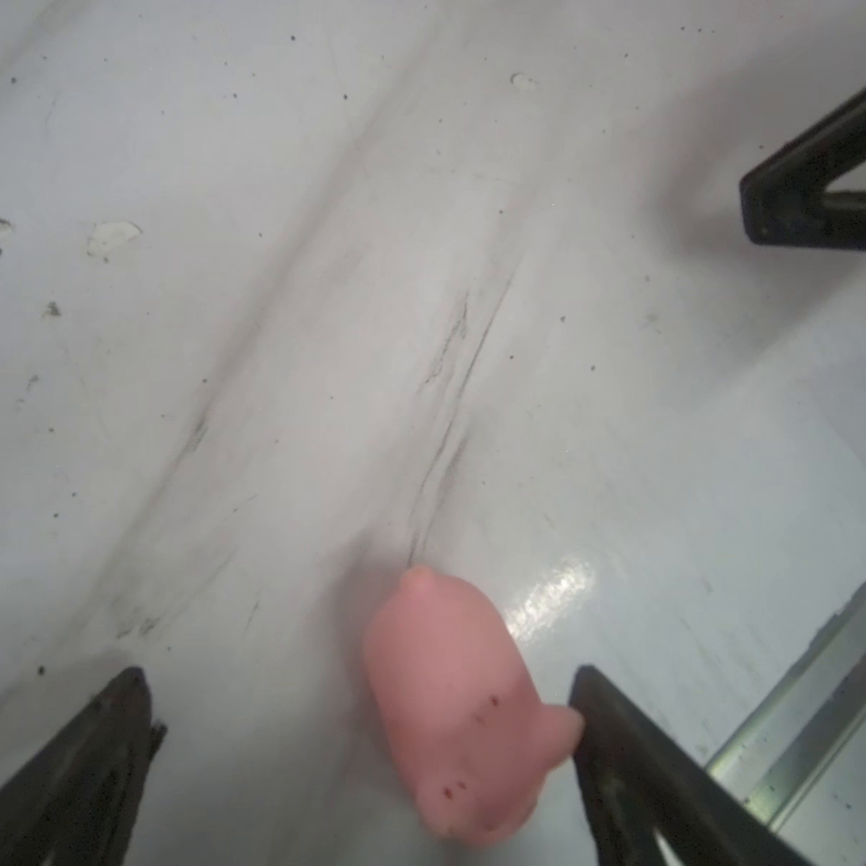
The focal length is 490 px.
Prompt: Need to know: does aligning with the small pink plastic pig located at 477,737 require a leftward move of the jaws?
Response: No

